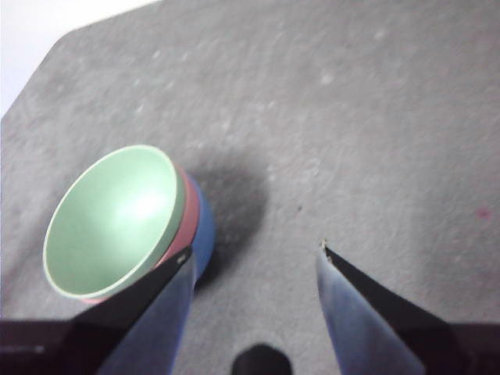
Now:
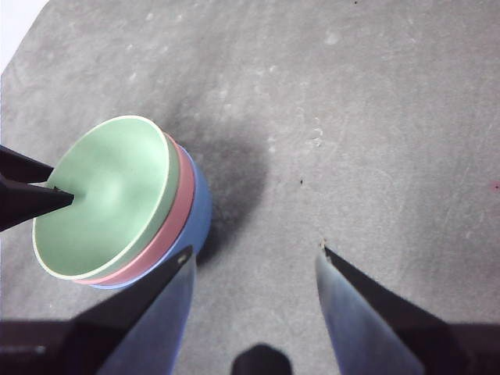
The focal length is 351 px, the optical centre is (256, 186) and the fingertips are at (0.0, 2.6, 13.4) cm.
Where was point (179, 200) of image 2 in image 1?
[185, 223]
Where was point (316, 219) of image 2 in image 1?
[315, 244]
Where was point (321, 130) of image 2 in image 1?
[318, 161]
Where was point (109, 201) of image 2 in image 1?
[118, 226]
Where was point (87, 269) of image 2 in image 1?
[95, 289]
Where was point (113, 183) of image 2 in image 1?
[122, 208]
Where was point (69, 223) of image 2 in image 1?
[78, 245]
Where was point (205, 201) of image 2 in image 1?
[209, 225]
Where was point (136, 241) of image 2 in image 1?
[143, 262]
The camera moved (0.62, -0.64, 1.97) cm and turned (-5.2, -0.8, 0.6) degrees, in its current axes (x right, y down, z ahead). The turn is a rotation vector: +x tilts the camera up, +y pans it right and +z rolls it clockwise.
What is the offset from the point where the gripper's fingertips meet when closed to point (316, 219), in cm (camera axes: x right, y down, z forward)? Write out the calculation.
In image 1: (315, 244)
Lens distortion: small
Corrected for the turn = (315, 244) rotated by (5.2, 0.8, -0.6) degrees = (320, 211)
Parallax in y = 211 - 219 = -8 px, too small to triangulate
Depth ≈ 31.9 cm
Right of the camera = (x - centre x) · depth / focal length = (316 - 256) · 31.9 / 351 = 5.5 cm
Down from the camera = (y - centre y) · depth / focal length = (219 - 186) · 31.9 / 351 = 3.0 cm
Offset = (right, down, depth) - fingertips = (5.5, 3.0, 31.9) - (0.0, 2.6, 13.4) = (5.5, 0.4, 18.5) cm
Between the fingers? no
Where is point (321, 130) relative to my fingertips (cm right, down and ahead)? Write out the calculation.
In image 1: (318, 161)
Lens distortion: small
Corrected for the turn = (318, 161) rotated by (5.2, 0.8, -0.6) degrees = (323, 128)
Parallax in x = 323 - 321 = 2 px, too small to triangulate
Depth ≈ 35.8 cm
Right of the camera = (x - centre x) · depth / focal length = (321 - 256) · 35.8 / 351 = 6.6 cm
Down from the camera = (y - centre y) · depth / focal length = (130 - 186) · 35.8 / 351 = -5.7 cm
Offset = (right, down, depth) - fingertips = (6.6, -5.7, 35.8) - (0.0, 2.6, 13.4) = (6.6, -8.3, 22.4) cm
Between the fingers? no
